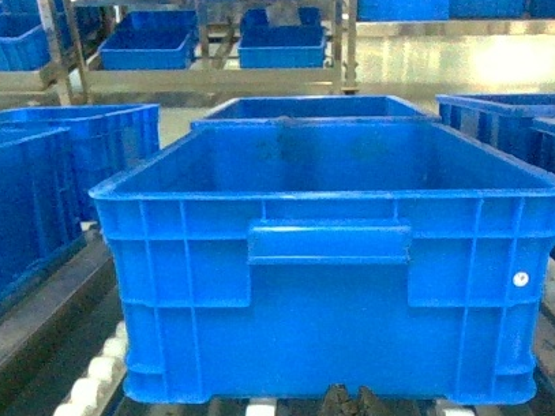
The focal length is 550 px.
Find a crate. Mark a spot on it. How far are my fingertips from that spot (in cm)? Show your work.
Where the fingertips would meet: at (339, 409), depth ≈ 10.1 cm
Crate: at (299, 257), depth ≈ 34.6 cm
Ahead = object depth − fingertip depth = 34.6 − 10.1 = 24.5 cm
Right of the fingertips ≈ -0.3 cm
Down from the fingertips ≈ -4.1 cm
Total distance = √(ahead² + right² + down²) = √(24.5² + (-0.3)² + (-4.1)²) = 24.8 cm
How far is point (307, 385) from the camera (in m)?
0.41
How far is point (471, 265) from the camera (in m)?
0.36
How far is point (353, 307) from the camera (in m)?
0.38
